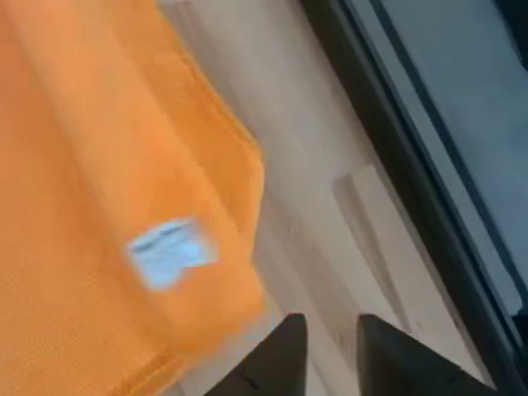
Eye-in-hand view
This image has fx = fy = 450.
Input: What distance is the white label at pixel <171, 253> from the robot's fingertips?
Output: 84 millimeters
